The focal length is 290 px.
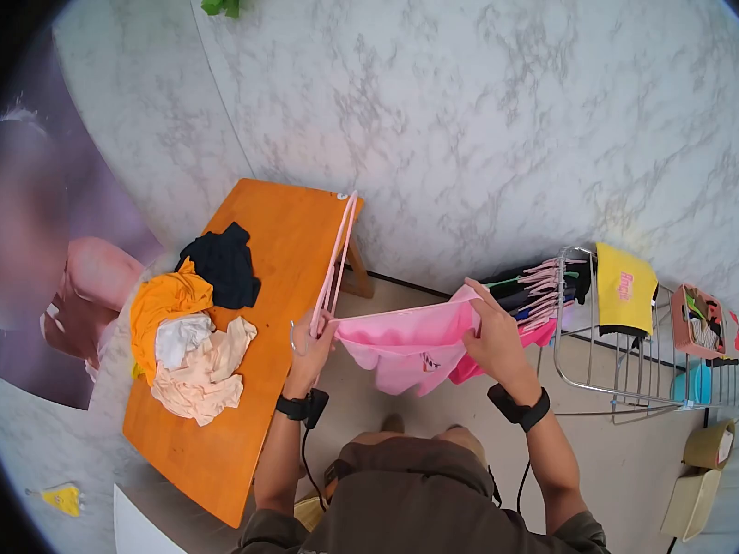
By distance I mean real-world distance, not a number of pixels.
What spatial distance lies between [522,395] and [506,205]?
28.49 inches

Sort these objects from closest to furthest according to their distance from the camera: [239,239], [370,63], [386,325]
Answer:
[386,325], [370,63], [239,239]

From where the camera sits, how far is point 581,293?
3.088 feet

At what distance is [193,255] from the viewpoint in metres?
0.849

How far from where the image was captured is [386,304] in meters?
1.653

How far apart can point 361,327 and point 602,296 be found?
72.8 centimetres

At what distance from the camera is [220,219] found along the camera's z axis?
0.966m

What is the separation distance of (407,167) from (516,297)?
544mm

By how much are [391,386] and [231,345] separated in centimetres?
47.4

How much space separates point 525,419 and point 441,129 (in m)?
0.727

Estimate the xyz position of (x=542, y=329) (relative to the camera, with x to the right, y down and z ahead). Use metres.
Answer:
(0.640, 0.194, 0.906)

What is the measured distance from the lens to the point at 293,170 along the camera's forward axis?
3.529 ft

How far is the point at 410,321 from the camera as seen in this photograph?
478mm

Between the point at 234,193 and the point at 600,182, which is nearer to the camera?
the point at 600,182

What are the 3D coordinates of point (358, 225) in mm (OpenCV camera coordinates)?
(-52, -237, 1294)

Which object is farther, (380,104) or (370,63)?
(380,104)

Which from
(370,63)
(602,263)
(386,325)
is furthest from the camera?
(602,263)

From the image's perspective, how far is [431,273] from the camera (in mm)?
1399

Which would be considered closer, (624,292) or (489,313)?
(489,313)

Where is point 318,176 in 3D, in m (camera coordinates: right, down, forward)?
(-0.207, -0.398, 1.064)

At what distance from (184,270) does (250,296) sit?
29.4 centimetres

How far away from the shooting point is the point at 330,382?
146.5 cm

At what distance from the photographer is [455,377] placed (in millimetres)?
1218
